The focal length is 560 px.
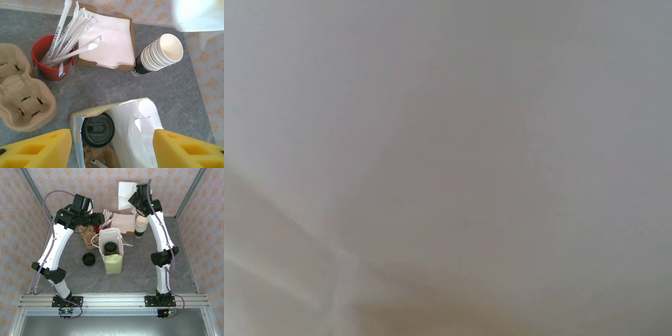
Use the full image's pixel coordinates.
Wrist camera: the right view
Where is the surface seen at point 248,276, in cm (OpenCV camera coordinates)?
(-4.0, 2.2, 10.9)

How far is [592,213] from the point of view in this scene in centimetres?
12.7

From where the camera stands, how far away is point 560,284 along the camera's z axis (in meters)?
0.12

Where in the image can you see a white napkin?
[403,111]

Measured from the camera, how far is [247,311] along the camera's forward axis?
0.352 ft

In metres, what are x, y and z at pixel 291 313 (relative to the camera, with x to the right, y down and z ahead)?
(-0.031, 0.029, 0.108)

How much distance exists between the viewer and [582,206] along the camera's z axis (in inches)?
5.01

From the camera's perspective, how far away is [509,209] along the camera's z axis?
0.411ft

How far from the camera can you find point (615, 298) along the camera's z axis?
0.13 meters

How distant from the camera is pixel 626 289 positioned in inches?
5.00

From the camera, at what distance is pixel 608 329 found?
0.412ft
